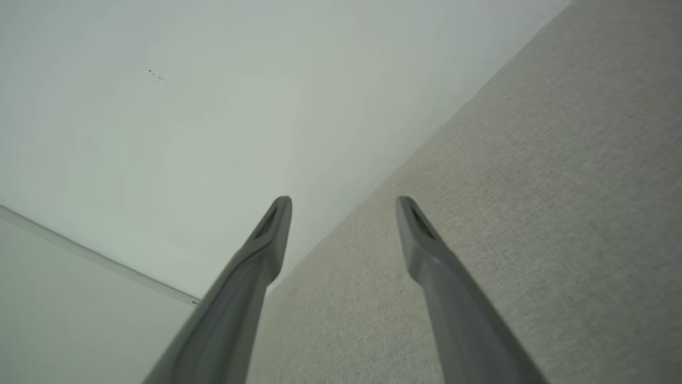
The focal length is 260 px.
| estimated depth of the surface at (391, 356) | 23 cm. |
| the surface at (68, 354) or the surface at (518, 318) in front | The surface at (518, 318). |
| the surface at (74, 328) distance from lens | 75 cm. |
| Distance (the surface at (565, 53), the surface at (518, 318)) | 29 cm. |
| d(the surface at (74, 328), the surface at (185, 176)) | 61 cm. |
